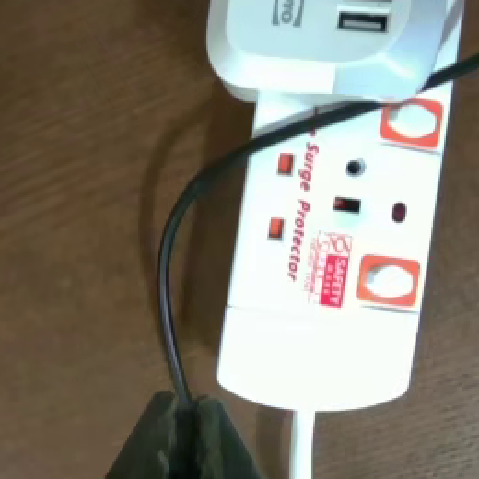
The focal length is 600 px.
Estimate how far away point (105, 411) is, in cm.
23.9
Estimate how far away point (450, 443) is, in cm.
22.0
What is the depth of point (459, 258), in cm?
22.1
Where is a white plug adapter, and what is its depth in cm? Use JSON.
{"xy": [314, 45], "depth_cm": 17.0}
